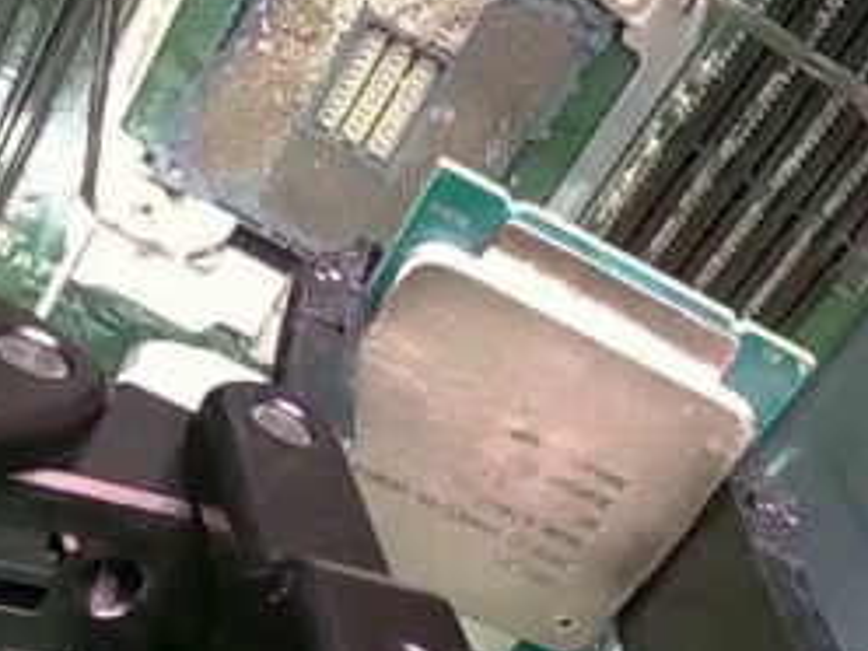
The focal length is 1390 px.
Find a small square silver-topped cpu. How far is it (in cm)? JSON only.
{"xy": [575, 477], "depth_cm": 15.0}
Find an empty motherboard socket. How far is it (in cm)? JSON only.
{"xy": [337, 68], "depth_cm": 21.4}
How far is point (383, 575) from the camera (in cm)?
9.6
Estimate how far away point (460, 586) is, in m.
0.158
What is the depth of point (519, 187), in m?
0.226
